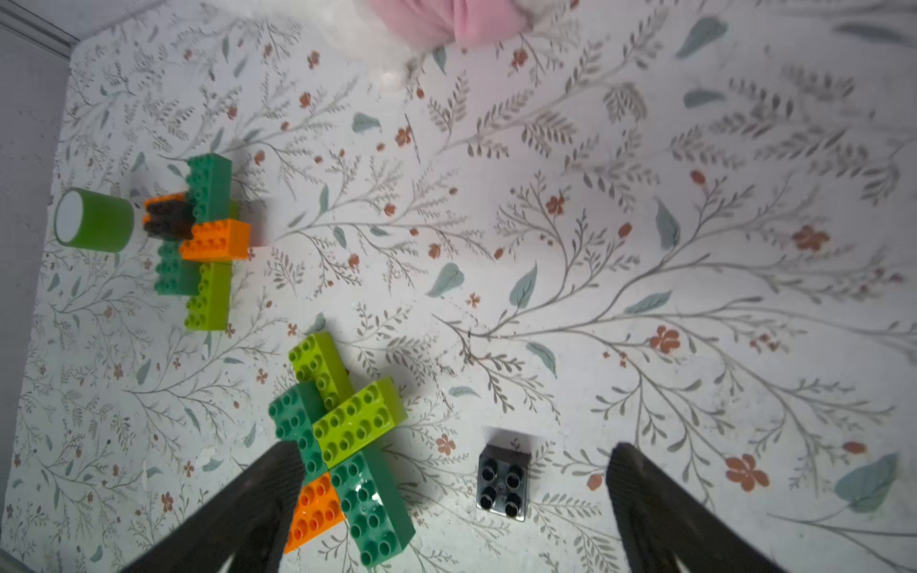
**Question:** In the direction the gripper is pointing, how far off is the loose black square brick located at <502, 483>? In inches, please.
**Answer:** 2.7 inches

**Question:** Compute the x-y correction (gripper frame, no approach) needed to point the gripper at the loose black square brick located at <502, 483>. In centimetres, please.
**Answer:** 3.0 centimetres right and 11.6 centimetres down

